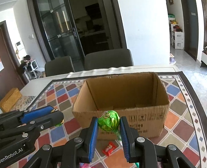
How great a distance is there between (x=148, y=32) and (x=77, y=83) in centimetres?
109.0

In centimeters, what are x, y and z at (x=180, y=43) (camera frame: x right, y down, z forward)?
(238.9, -136.1, 256.8)

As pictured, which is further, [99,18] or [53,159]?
[99,18]

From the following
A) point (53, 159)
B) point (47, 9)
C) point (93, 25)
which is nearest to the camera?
point (53, 159)

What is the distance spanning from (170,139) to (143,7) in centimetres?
135.5

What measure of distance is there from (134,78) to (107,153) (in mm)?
247

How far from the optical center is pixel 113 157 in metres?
0.257

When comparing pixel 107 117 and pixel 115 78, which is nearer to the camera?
pixel 107 117

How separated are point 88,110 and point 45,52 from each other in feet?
6.421

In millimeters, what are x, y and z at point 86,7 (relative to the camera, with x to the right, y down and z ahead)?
(-587, -2538, 2846)

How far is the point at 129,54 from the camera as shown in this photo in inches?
28.21

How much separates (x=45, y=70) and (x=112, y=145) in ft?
3.475

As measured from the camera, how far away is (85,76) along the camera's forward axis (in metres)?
0.746

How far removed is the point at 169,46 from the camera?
1167 mm

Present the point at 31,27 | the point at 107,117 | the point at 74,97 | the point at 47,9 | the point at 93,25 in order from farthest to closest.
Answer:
the point at 93,25 → the point at 31,27 → the point at 47,9 → the point at 74,97 → the point at 107,117

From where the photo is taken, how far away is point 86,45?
11.359 feet

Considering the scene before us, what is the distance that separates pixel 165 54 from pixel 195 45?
1.887 metres

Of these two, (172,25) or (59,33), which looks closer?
(59,33)

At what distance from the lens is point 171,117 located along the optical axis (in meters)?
0.309

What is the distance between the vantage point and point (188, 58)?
2125 mm

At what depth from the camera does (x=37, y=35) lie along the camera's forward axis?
158.0 cm

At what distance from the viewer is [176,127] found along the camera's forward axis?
27.1 cm

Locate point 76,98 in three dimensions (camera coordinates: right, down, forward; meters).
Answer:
(-0.073, 0.038, 0.285)
